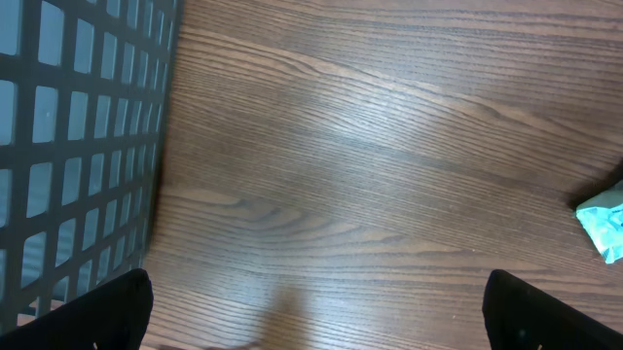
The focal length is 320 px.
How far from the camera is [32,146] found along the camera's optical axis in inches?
5.65

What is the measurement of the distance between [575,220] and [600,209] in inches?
1.00

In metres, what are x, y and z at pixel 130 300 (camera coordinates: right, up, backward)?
(-0.049, -0.034, -0.085)

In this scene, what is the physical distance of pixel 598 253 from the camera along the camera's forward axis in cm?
35.9

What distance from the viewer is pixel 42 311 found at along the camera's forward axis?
0.169 metres

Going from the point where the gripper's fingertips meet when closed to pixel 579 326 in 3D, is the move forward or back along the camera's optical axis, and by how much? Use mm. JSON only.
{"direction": "back", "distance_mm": 33}

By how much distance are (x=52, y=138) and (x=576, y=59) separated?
45.1cm

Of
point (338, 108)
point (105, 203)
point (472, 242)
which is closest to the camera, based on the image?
point (105, 203)

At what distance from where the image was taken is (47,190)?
0.158 m

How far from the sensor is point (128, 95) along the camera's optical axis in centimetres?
22.2

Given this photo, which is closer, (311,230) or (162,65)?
(162,65)

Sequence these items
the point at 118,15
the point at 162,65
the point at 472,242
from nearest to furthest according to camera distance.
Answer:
the point at 118,15 < the point at 162,65 < the point at 472,242

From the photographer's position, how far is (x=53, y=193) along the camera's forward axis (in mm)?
162

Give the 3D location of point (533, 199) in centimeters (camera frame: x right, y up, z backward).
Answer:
(24.6, -2.7, -34.9)

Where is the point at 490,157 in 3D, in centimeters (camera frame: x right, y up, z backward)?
(19.2, 2.1, -34.1)

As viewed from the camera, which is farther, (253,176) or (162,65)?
(253,176)

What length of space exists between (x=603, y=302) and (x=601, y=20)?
315 mm

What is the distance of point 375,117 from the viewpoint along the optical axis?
33.4 cm

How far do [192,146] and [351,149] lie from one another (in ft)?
0.560

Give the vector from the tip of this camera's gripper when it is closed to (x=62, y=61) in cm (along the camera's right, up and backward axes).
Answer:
(-12.2, 9.0, -5.8)

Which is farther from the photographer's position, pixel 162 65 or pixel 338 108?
pixel 338 108

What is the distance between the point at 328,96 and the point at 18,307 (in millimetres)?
280

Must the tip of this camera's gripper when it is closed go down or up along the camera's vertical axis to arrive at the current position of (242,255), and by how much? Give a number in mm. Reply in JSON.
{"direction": "down", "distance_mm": 56}

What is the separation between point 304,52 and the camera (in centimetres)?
32.4

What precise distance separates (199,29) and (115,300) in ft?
1.011

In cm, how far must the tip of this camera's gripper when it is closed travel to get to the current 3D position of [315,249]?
26.5

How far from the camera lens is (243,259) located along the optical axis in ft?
1.174
